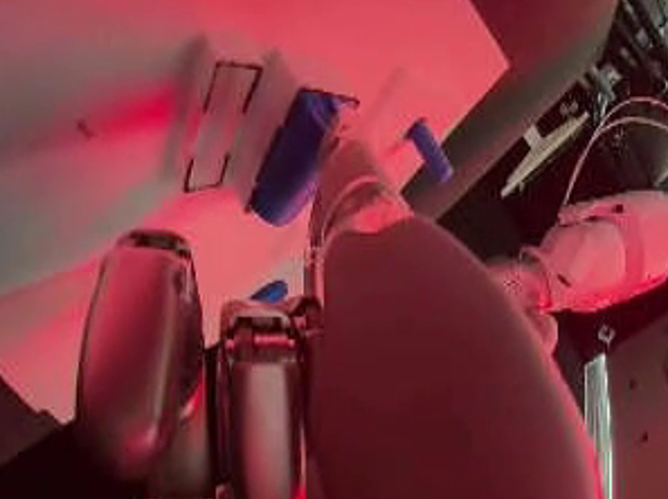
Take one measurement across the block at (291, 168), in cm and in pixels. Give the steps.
Real span ≈ 6.1 cm
Edges: (272, 224), (319, 90)
Span in the image = sqrt((319 - 272)^2 + (224 - 90)^2) = 142 px
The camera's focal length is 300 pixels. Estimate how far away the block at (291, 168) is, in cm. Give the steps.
Depth = focal length * real span / span in the image = 300 * 6.1 / 142 = 12.9 cm
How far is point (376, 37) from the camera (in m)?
0.137
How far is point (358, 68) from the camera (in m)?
0.148
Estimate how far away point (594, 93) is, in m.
1.109
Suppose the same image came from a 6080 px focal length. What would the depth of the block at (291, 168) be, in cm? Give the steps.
Depth = focal length * real span / span in the image = 6080 * 6.1 / 142 = 261.2 cm
